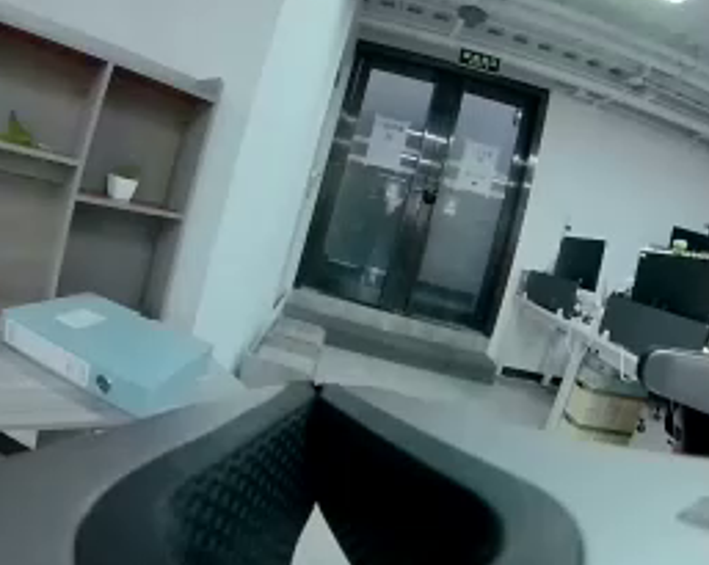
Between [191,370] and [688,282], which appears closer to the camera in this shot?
[191,370]

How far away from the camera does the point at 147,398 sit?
0.59 m

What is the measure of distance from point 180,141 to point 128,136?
135mm

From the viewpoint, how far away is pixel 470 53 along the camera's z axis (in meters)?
2.81

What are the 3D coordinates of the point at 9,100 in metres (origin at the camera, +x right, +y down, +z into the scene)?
(-0.692, -0.336, 0.615)

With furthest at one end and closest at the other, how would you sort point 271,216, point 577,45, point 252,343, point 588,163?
point 588,163, point 577,45, point 252,343, point 271,216

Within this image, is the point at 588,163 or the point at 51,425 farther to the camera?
the point at 588,163

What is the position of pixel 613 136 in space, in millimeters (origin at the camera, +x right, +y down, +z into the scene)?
(2592, -1325, 3634)

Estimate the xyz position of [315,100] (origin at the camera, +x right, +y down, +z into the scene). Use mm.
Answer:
(-185, -907, 1935)

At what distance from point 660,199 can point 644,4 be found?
7.256 feet

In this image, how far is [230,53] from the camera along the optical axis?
36.38 inches

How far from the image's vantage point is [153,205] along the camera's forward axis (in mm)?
879

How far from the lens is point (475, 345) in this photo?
386.0cm

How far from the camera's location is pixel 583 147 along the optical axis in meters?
3.65

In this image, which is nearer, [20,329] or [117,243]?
[20,329]

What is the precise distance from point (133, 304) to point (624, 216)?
430.2 centimetres

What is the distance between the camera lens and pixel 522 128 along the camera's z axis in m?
3.64

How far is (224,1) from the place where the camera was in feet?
2.94

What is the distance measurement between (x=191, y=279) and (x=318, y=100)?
4.476 feet

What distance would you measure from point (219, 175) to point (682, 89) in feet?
13.46

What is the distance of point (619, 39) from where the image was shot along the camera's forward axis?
2.37 meters

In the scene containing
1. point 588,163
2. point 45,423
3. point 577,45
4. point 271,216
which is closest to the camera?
point 45,423

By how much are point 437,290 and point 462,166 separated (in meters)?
1.17
